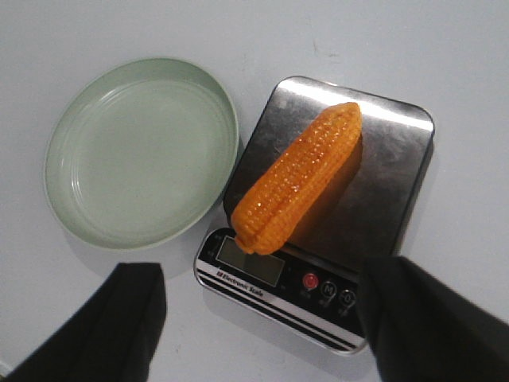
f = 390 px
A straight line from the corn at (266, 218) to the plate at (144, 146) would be 0.180 meters long.
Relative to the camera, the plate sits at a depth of 0.392 meters.
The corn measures 0.039 meters across.
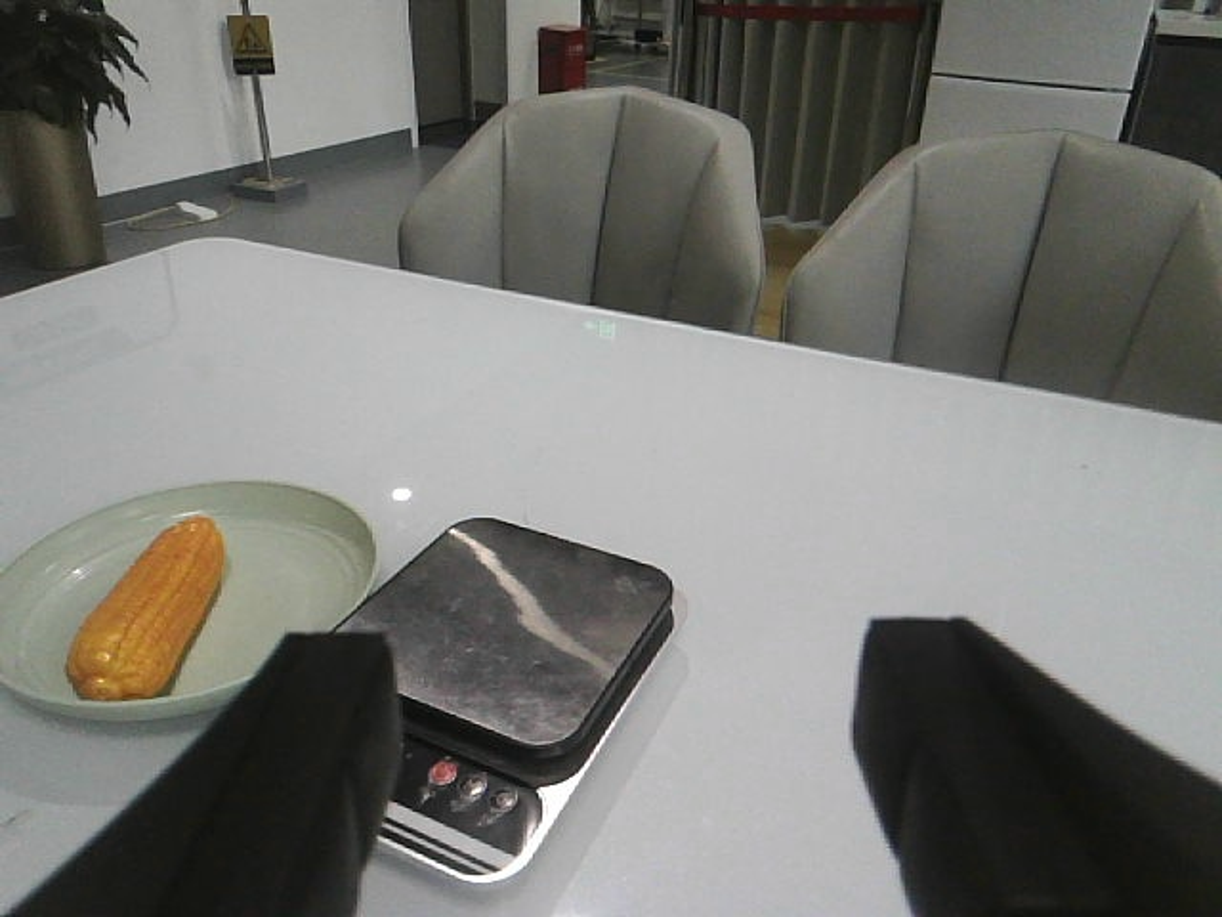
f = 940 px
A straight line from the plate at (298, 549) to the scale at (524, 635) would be 0.185 meters long.
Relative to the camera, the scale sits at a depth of 0.449 meters.
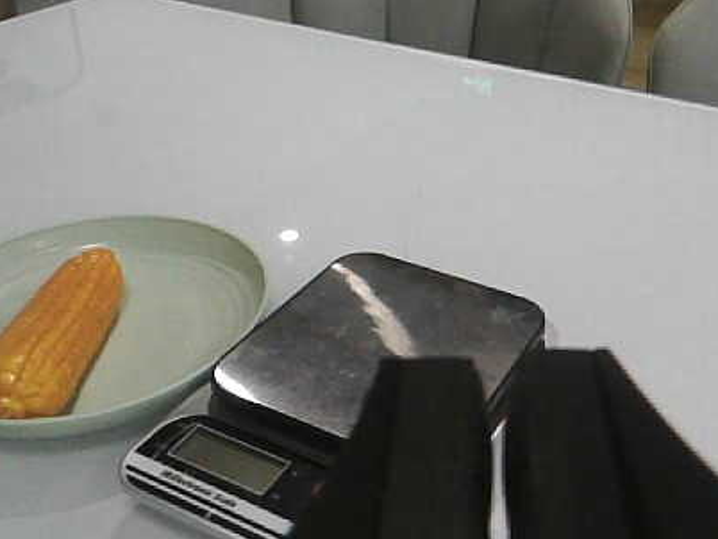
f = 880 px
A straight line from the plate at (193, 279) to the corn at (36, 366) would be 0.138 meters long.
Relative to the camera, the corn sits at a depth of 0.429 meters.
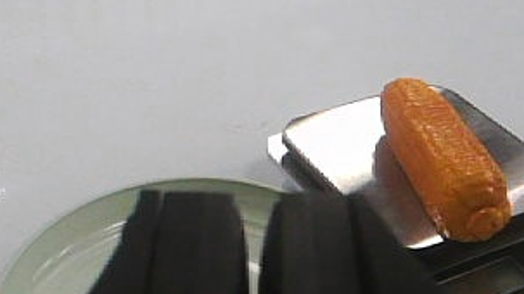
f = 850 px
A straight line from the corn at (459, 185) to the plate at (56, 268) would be 0.219 meters long.
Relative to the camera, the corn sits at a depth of 0.440 meters.
